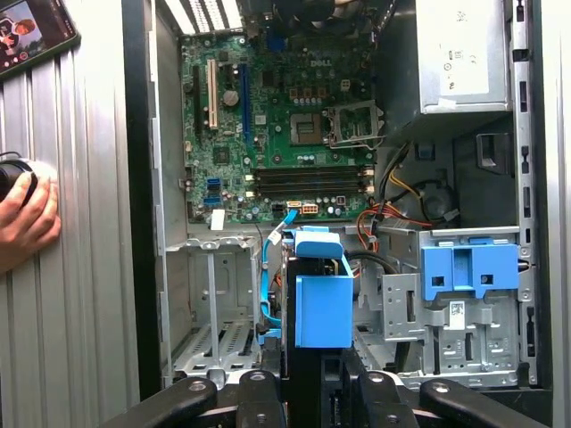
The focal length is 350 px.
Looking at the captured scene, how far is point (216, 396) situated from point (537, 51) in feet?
1.214

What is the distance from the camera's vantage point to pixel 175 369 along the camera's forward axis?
320 mm

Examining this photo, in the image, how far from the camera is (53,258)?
0.477 m

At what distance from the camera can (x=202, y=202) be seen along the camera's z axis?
45.5 cm

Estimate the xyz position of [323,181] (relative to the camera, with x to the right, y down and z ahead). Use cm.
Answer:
(4.8, -4.8, 45.0)

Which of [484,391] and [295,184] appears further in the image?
[295,184]

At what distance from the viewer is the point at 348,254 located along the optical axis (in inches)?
16.29

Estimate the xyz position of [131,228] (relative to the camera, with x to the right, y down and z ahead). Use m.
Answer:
(-0.131, 0.008, 0.300)

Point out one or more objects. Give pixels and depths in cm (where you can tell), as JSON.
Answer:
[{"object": "disk", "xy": [322, 307], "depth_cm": 12.3}, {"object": "bay floor", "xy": [210, 343]}]

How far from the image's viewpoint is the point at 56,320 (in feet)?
1.568

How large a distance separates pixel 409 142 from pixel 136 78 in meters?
0.315

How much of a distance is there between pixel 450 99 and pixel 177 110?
0.311 meters

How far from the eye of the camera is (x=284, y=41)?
444mm

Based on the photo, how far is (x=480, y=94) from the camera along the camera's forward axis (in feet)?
1.023

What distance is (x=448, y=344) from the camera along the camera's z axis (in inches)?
12.26

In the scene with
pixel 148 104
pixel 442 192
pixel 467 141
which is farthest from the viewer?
pixel 442 192

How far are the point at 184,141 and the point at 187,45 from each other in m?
0.125

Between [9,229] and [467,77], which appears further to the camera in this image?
[9,229]
